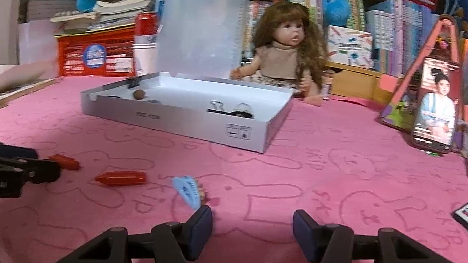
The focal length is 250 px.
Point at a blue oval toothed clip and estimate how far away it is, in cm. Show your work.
Position in the image: (188, 190)
Endpoints: (181, 197), (198, 183)
Apparent size = sqrt((198 - 181)^2 + (197 - 183)^2) = 22 px
Physical size: about 1.7 cm
Distance = focal length * physical size / apparent size = 250 * 1.7 / 22 = 19.3 cm
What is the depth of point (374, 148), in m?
0.33
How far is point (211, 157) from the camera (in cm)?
25.5
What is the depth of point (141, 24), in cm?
51.9
